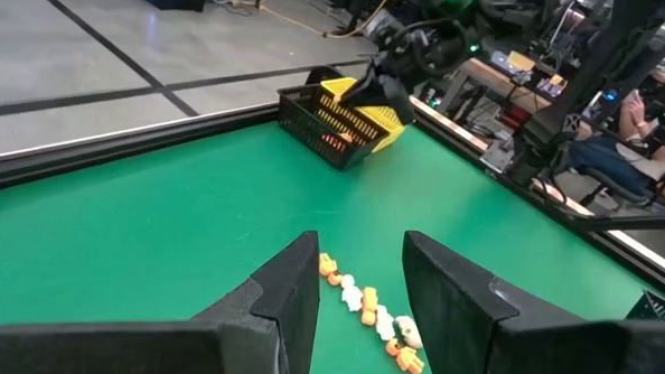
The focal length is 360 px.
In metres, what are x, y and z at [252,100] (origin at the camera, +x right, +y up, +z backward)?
(-0.506, 0.548, -2.281)

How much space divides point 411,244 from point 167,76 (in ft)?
7.64

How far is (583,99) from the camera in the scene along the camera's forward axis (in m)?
0.61

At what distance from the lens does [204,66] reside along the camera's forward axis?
7.777ft

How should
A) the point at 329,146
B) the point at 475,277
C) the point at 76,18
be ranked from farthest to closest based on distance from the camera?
1. the point at 76,18
2. the point at 329,146
3. the point at 475,277

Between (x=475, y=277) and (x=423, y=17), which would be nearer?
(x=475, y=277)

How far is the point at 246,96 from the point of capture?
229.3 centimetres

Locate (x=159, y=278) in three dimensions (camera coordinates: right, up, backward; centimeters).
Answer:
(-14.1, -7.5, -29.3)

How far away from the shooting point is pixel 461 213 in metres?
0.58

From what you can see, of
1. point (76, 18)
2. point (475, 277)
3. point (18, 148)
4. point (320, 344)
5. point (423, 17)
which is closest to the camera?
point (475, 277)

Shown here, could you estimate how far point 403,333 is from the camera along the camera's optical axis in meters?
0.34

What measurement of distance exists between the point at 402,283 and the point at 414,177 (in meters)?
0.25

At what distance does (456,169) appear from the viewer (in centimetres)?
70.1

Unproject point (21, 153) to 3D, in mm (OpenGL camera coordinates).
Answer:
(-273, 29, -312)

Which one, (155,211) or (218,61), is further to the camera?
(218,61)

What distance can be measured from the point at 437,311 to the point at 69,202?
0.34m

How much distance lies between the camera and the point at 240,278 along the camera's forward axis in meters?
0.32

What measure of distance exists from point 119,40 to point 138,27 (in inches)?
11.78

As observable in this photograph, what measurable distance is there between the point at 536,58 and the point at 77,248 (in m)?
2.20

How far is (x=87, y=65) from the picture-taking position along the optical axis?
6.165ft

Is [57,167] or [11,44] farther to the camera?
[11,44]

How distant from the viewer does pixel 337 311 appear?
340mm

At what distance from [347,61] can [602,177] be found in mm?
2426
